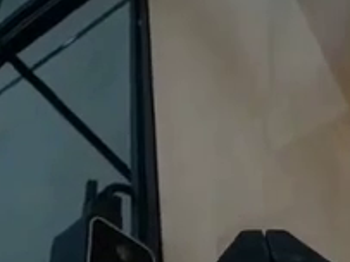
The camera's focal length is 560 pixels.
the spot at (249, 214) z-depth ... 27.3 cm.
greater camera distance (the spot at (33, 124), the spot at (254, 38)) ... The spot at (33, 124).
the spot at (30, 132)-the spot at (302, 42) closer to camera ... The spot at (302, 42).
sensor-to-spot at (159, 90) distance ... 40.7 cm.
sensor-to-spot at (273, 35) distance ... 36.0 cm.
